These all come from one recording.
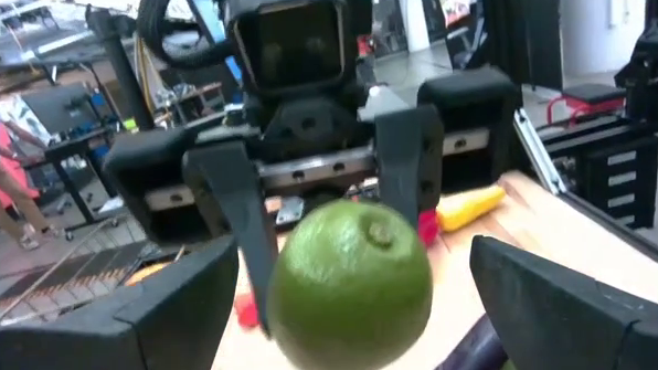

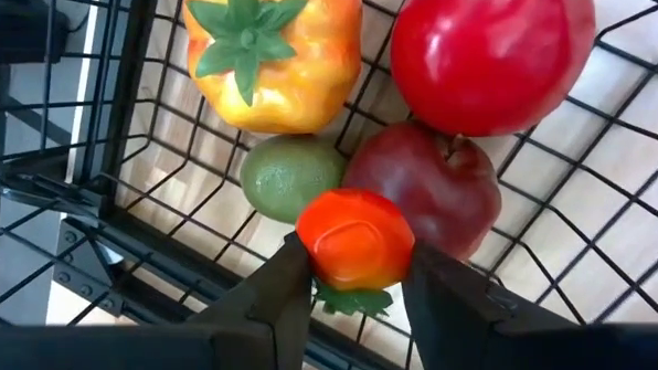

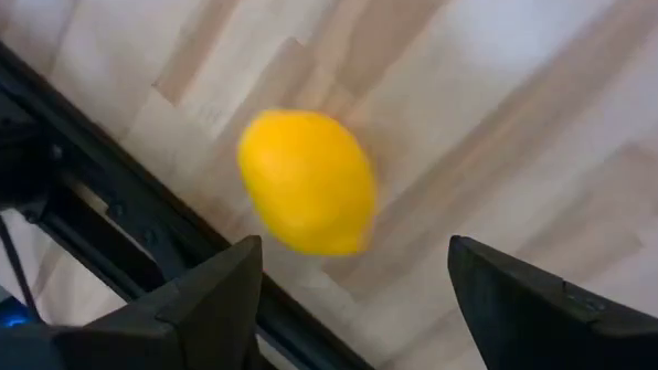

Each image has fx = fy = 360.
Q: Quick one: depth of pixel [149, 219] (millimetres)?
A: The depth is 189 mm.
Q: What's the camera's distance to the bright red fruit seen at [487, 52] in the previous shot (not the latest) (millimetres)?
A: Roughly 115 mm.
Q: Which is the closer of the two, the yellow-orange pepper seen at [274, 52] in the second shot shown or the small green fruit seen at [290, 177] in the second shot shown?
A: I'd say the yellow-orange pepper.
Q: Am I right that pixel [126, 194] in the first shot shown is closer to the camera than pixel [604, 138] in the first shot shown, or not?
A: Yes.
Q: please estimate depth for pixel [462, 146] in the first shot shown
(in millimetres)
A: Estimated at 174 mm.
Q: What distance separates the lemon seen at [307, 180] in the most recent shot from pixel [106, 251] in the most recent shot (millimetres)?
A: The distance is about 151 mm.
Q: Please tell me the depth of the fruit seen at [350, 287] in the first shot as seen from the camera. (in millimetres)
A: 86 mm or so.
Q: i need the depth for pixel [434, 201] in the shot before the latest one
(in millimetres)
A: 141 mm from the camera.
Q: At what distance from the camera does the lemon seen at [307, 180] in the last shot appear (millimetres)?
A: 140 mm.
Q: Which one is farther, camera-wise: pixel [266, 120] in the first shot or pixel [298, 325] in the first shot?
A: I'd go with pixel [266, 120] in the first shot.
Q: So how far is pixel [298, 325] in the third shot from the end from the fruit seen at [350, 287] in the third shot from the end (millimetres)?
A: The distance is about 17 mm.
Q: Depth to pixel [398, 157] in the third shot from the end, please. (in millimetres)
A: 146 mm, roughly.
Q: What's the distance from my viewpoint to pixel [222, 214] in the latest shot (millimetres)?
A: About 204 mm.
